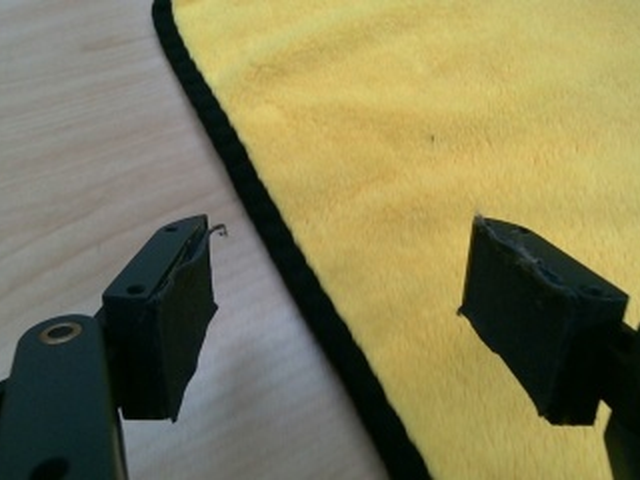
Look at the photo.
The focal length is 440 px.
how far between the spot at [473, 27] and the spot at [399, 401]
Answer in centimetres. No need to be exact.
roughly 18 centimetres
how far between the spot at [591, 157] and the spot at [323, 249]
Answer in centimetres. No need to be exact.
roughly 11 centimetres
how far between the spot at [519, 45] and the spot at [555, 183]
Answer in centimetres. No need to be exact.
roughly 8 centimetres
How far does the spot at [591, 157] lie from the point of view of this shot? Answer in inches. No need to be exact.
It's about 7 inches away.
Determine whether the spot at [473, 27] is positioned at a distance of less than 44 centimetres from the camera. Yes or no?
yes
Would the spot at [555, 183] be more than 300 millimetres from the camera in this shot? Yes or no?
no
